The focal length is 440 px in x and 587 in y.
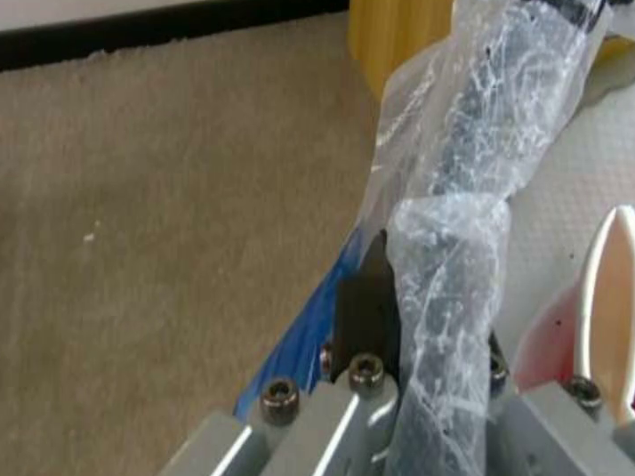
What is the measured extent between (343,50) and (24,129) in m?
0.538

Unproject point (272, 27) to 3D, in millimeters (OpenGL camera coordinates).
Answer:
(-87, 315, -894)

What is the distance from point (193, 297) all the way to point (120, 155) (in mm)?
251

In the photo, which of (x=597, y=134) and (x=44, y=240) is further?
(x=44, y=240)

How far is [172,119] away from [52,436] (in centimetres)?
40.6

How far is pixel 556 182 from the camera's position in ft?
0.473

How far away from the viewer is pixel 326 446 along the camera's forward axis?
0.075 m

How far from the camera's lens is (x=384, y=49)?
70.6 cm

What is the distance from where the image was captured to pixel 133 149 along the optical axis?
68.6 centimetres

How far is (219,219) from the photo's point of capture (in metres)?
0.604

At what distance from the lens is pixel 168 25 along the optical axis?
83.6 centimetres

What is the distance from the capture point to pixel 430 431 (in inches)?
3.11

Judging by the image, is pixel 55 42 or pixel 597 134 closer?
pixel 597 134

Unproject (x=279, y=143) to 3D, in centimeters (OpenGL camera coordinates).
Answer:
(-5.7, 11.0, -69.3)

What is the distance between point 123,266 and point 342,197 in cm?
29.1

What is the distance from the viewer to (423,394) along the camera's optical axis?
3.20 inches

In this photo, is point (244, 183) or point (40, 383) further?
point (244, 183)

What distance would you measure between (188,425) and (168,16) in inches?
23.69

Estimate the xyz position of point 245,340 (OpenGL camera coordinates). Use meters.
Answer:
(-0.079, -0.086, -0.496)

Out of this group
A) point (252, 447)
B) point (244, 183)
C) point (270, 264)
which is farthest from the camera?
point (244, 183)

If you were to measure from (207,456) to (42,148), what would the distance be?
730 millimetres

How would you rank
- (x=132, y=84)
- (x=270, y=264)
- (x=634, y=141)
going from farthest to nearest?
(x=132, y=84)
(x=270, y=264)
(x=634, y=141)

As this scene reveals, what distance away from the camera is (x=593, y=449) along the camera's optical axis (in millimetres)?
67
